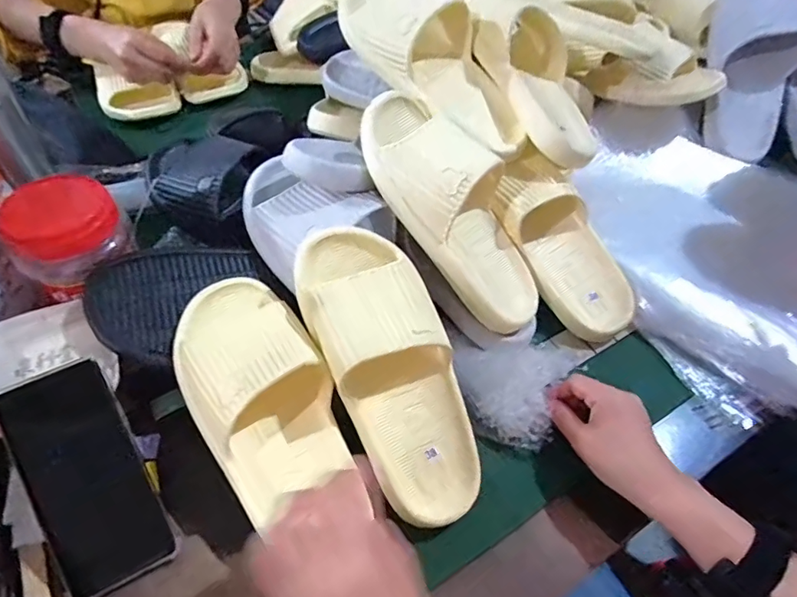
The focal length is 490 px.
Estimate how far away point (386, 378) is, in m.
0.372
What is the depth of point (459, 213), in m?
0.430
